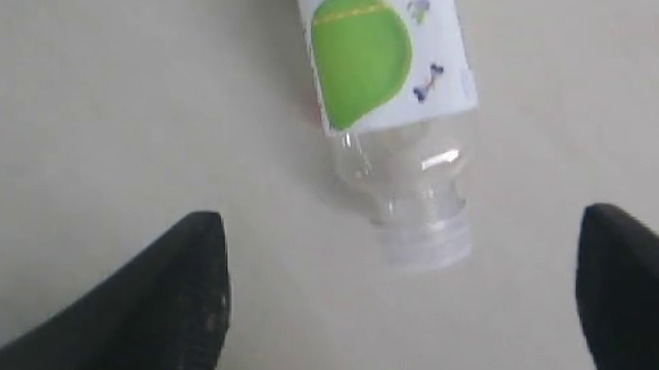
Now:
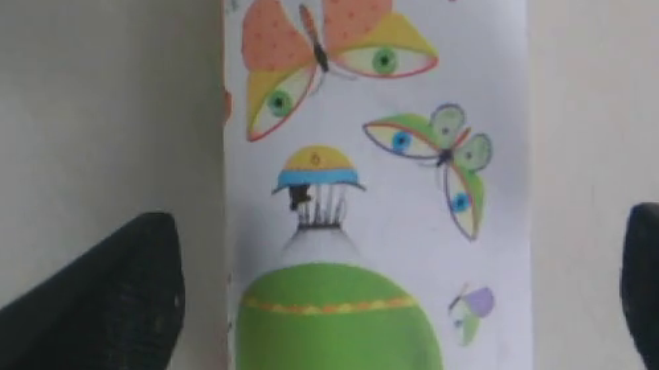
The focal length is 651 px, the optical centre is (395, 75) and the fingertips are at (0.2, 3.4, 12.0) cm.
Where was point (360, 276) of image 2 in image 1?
out of view
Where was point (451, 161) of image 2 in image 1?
out of view
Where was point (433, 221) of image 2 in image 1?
out of view
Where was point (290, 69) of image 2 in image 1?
out of view
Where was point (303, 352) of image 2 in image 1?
[341, 36]
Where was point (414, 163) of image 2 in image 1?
out of view
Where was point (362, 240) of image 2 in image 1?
out of view
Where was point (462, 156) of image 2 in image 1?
out of view
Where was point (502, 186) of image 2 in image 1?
out of view
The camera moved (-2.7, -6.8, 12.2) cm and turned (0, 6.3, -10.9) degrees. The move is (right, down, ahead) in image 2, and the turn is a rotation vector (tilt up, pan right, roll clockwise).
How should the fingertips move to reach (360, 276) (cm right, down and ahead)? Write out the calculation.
In image 1: out of view, so can't triangulate
Estimated depth ≈ 11.3 cm
Right of the camera = (x - centre x) · depth / focal length = (360 - 395) · 11.3 / 651 = -0.6 cm
Down from the camera = (y - centre y) · depth / focal length = (276 - 75) · 11.3 / 651 = 3.5 cm
Offset = (right, down, depth) - fingertips = (-0.6, 3.5, 11.3) - (0.2, 3.4, 12.0) = (-0.8, 0.1, -0.7) cm
Between the fingers? yes
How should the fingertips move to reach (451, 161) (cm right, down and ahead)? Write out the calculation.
In image 1: out of view, so can't triangulate
Estimated depth ≈ 11.7 cm
Right of the camera = (x - centre x) · depth / focal length = (451 - 395) · 11.7 / 651 = 1.0 cm
Down from the camera = (y - centre y) · depth / focal length = (161 - 75) · 11.7 / 651 = 1.5 cm
Offset = (right, down, depth) - fingertips = (1.0, 1.5, 11.7) - (0.2, 3.4, 12.0) = (0.8, -1.9, -0.3) cm
Between the fingers? no
